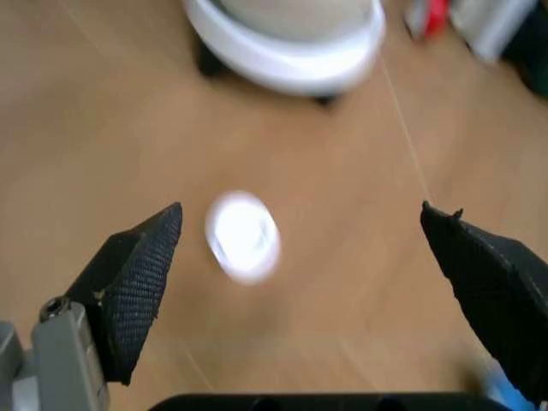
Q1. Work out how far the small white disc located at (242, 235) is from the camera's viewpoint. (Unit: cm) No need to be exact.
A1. 38 cm

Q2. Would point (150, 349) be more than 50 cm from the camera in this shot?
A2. nope

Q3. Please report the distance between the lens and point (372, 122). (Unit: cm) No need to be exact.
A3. 54 cm

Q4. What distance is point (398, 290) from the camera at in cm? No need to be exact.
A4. 40 cm

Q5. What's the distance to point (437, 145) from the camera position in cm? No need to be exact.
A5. 55 cm

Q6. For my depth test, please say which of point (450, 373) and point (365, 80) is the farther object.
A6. point (365, 80)

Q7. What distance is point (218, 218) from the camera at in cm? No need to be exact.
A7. 38 cm

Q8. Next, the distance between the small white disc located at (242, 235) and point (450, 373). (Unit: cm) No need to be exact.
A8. 31 cm

